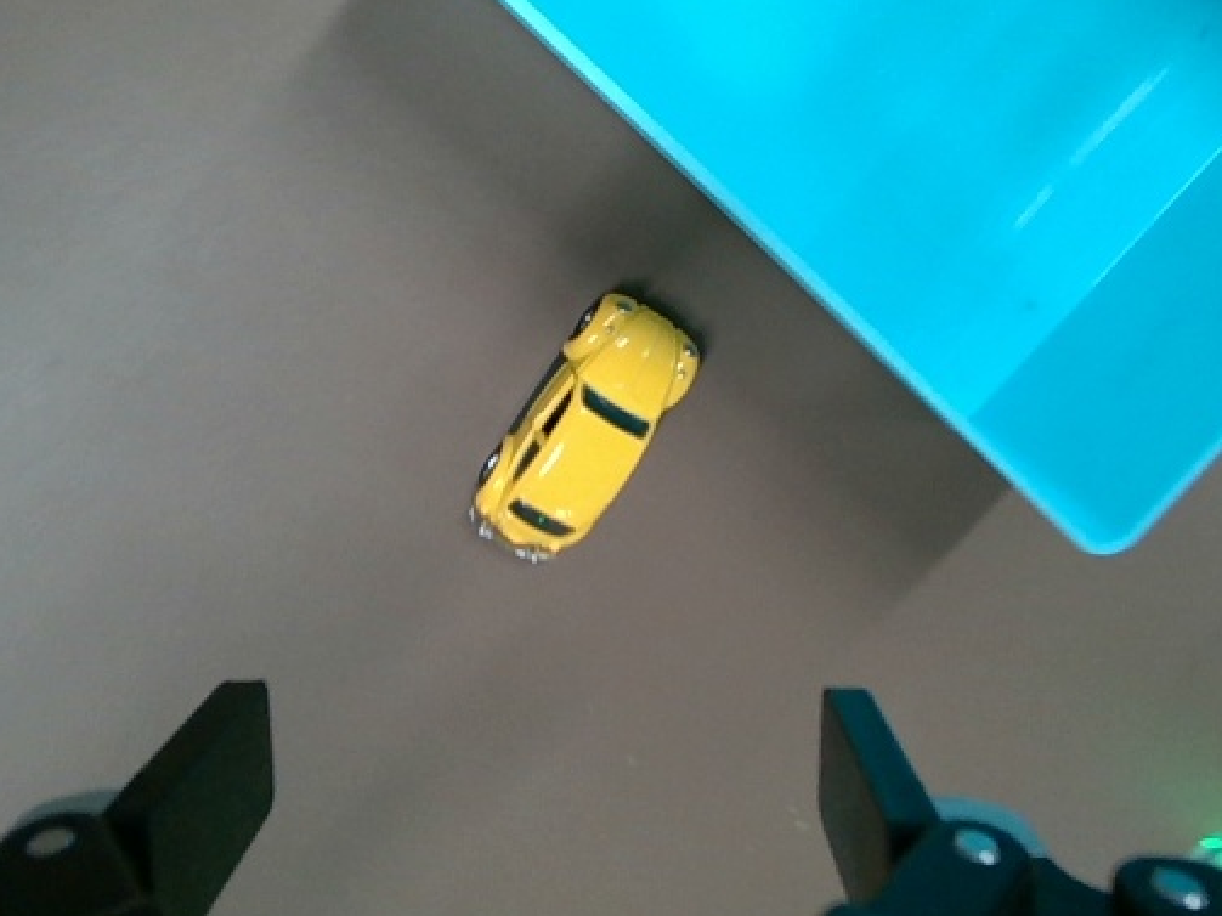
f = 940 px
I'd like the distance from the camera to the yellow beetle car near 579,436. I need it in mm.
342 millimetres.
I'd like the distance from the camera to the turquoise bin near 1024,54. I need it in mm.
366 millimetres.
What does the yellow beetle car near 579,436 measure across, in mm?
49 millimetres.
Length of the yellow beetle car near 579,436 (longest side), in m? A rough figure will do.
0.11 metres.
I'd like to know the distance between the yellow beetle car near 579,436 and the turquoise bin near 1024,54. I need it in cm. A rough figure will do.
23 centimetres.
